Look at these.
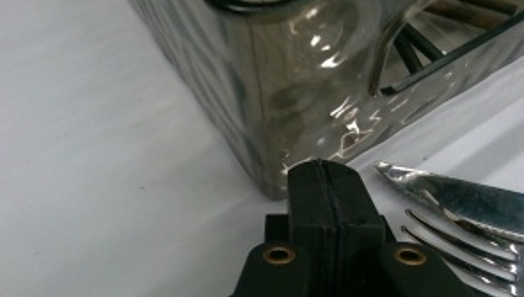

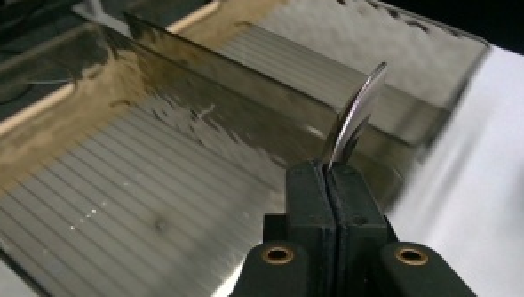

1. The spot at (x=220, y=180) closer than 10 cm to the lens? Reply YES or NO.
NO
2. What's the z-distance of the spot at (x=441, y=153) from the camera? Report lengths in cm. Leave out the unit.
31.9
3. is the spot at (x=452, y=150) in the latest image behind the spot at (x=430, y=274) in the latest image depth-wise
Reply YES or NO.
YES
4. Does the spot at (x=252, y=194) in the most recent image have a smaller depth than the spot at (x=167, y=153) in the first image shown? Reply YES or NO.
NO
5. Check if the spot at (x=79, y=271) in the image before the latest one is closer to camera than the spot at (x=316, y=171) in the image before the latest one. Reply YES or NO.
NO
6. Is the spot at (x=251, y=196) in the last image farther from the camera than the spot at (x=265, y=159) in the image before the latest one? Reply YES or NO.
YES
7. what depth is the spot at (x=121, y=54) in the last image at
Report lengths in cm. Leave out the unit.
32.1
